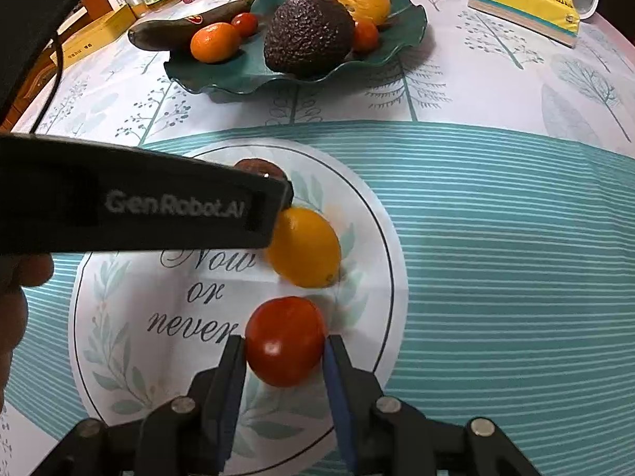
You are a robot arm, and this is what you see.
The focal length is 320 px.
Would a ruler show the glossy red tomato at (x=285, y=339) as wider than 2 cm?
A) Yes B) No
A
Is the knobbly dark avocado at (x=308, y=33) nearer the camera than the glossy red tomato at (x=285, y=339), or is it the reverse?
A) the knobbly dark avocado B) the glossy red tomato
B
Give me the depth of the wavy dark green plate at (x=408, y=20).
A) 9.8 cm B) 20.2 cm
B
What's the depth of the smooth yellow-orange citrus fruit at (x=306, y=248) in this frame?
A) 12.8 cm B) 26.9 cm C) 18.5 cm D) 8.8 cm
A
